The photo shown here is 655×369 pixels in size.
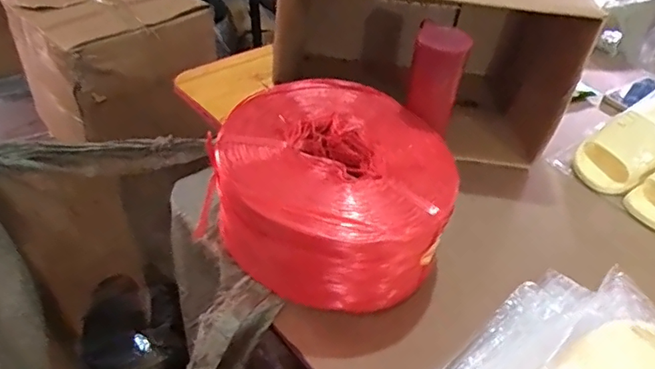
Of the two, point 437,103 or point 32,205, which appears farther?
point 32,205

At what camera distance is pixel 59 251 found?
1009mm

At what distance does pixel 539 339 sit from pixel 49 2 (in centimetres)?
153.2

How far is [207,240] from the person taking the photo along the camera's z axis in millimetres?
647

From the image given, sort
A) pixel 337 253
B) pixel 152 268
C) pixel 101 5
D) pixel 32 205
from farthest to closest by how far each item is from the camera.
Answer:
pixel 101 5, pixel 152 268, pixel 32 205, pixel 337 253

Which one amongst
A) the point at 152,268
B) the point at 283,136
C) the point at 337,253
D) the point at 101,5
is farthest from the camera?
the point at 101,5

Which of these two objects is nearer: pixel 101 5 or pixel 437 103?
pixel 437 103

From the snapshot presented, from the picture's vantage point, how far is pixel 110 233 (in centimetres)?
100.6

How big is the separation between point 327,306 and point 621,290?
0.964 feet

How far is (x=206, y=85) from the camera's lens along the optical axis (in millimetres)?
957

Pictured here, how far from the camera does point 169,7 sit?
1.699m

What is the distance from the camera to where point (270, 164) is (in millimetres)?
585

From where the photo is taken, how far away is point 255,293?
58.6cm

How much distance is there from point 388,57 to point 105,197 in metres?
0.585

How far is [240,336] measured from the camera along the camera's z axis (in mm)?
561

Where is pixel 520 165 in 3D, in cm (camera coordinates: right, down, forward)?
(29.8, -2.9, 81.3)

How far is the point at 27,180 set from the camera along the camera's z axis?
2.584 feet

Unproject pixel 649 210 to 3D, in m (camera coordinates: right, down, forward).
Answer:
(0.457, 0.037, 0.749)

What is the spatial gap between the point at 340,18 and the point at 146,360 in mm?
668

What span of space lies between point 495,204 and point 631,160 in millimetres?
220

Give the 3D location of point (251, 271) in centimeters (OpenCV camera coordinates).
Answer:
(-9.2, 10.5, 62.8)

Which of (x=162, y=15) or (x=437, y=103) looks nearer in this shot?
(x=437, y=103)

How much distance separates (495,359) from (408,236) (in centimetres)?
16.0
